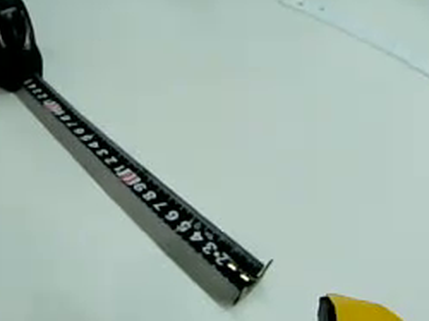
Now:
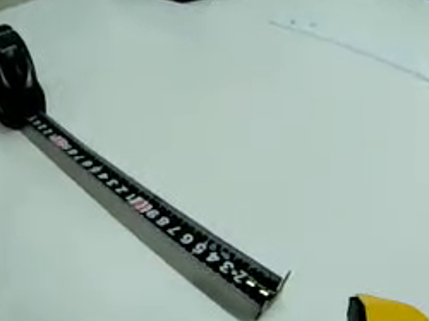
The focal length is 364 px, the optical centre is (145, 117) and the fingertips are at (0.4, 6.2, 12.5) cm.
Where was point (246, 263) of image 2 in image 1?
[229, 246]
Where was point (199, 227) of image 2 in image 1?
[185, 204]
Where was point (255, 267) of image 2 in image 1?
[237, 251]
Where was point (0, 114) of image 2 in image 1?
out of view
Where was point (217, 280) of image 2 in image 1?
[199, 261]
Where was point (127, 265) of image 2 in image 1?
[111, 237]
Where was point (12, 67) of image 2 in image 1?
[10, 30]
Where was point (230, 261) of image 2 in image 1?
[214, 242]
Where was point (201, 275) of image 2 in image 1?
[184, 254]
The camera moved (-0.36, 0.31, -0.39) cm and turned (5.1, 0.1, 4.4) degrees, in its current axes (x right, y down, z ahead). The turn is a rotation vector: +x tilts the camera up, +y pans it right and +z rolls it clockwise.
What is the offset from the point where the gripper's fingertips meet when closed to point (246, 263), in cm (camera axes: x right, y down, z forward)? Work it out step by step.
In image 1: (229, 246)
Lens distortion: too large to triangulate
Estimated depth ≈ 18.4 cm
Right of the camera ≈ 5.6 cm
Down from the camera ≈ 8.1 cm
Offset = (right, down, depth) - fingertips = (5.6, 8.1, 18.4) - (0.4, 6.2, 12.5) = (5.2, 1.9, 5.9) cm
Would the fingertips close on that exact spot? no
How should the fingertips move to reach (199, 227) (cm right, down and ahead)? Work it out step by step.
In image 1: (185, 204)
Lens distortion: too large to triangulate
Estimated depth ≈ 20.9 cm
Right of the camera ≈ 3.3 cm
Down from the camera ≈ 6.6 cm
Offset = (right, down, depth) - fingertips = (3.3, 6.6, 20.9) - (0.4, 6.2, 12.5) = (2.9, 0.4, 8.4) cm
Would the fingertips close on that exact spot? no
